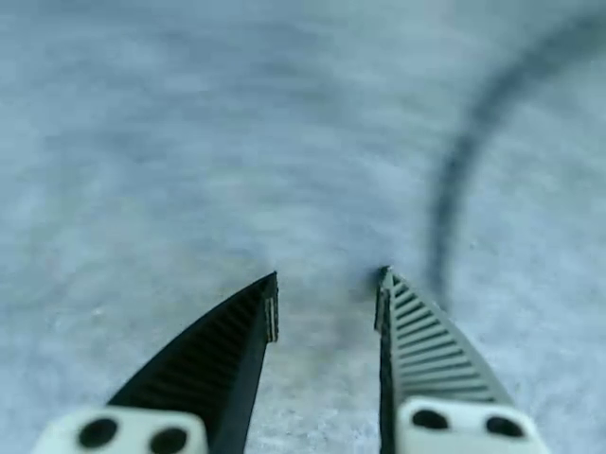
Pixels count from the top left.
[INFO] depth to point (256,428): 0.17 m
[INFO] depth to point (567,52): 0.09 m
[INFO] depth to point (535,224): 0.11 m
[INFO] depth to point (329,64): 0.09 m
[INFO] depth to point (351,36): 0.09 m
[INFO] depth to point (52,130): 0.10 m
